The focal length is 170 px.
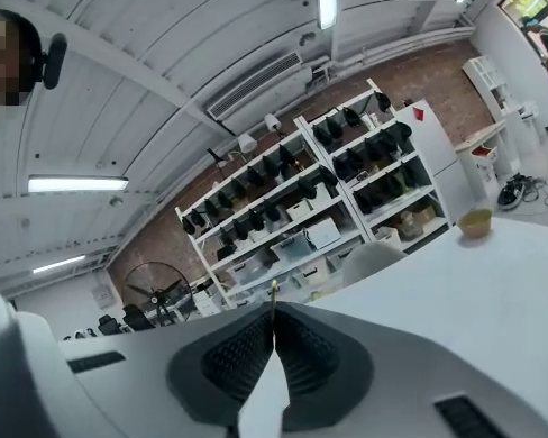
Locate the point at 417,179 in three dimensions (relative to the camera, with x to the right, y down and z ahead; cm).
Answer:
(198.7, -57.5, 194.4)

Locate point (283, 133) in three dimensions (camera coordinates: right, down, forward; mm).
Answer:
(129, -1169, 2190)

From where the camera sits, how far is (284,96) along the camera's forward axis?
240.6cm

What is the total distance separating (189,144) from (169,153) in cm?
41.0

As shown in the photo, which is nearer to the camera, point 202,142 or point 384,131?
point 384,131

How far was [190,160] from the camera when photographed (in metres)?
3.349

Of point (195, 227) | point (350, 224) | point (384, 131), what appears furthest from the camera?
point (195, 227)

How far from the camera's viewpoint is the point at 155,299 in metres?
1.630

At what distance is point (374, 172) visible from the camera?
2.029m

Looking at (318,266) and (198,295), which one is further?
(198,295)

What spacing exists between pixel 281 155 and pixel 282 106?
51.04 inches

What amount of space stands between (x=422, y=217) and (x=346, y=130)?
1606 mm

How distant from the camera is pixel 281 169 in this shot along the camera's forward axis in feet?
7.245

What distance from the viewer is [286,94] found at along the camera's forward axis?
239.7cm

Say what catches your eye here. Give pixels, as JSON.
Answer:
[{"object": "bowl", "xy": [476, 222]}]

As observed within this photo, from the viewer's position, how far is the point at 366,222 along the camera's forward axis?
1.949m

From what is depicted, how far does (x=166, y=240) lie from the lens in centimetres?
379.3

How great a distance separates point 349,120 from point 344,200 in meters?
0.991
